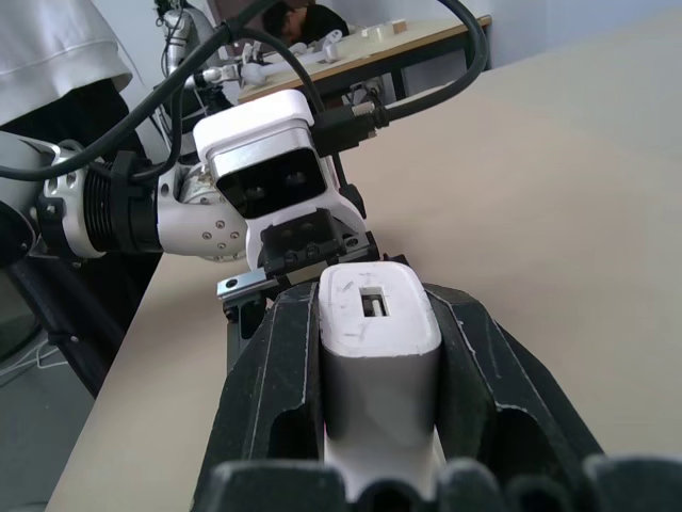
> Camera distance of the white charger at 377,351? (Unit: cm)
Depth: 7.2 cm.
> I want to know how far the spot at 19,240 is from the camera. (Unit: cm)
Approximately 24.6 cm.
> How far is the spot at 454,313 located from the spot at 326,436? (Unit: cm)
Estimated: 3.4 cm.
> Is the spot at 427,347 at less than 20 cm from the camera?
yes
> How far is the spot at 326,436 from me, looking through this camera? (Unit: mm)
Estimated at 81 mm.
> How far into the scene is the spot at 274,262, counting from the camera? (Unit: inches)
The depth is 7.3 in.
